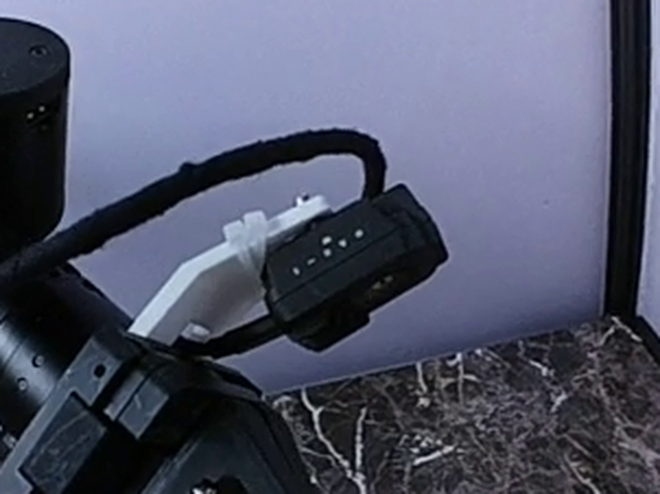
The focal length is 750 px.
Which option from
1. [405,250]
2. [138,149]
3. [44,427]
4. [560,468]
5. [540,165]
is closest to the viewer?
[44,427]

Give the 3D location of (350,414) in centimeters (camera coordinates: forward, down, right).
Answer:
(69.8, 15.8, 2.0)

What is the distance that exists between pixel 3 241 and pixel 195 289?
61 millimetres

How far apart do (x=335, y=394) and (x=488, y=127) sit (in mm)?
298

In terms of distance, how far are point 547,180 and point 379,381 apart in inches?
10.44

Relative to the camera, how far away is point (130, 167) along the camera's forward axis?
2.161 feet

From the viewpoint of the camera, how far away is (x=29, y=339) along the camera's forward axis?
8.56 inches

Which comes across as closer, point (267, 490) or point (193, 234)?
point (267, 490)

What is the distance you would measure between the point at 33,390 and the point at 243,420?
67mm

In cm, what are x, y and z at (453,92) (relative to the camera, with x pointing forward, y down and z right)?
(68.1, -14.4, 11.4)

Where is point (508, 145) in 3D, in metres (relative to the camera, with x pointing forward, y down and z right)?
(0.715, -0.101, 0.173)

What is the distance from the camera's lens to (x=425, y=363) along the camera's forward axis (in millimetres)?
745

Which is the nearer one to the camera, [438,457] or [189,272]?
[189,272]

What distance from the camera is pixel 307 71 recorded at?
2.124 ft

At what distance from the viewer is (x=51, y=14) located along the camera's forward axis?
583 millimetres

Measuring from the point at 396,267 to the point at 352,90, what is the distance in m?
0.473

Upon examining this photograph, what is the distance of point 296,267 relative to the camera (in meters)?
0.213

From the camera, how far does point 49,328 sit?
21.9 centimetres

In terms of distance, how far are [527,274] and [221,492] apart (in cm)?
63.3

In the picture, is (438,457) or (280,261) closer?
(280,261)

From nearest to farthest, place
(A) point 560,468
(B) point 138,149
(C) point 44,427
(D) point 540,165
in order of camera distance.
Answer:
(C) point 44,427 → (A) point 560,468 → (B) point 138,149 → (D) point 540,165

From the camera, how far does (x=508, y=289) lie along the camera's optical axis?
0.790 meters

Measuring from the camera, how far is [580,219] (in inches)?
30.21
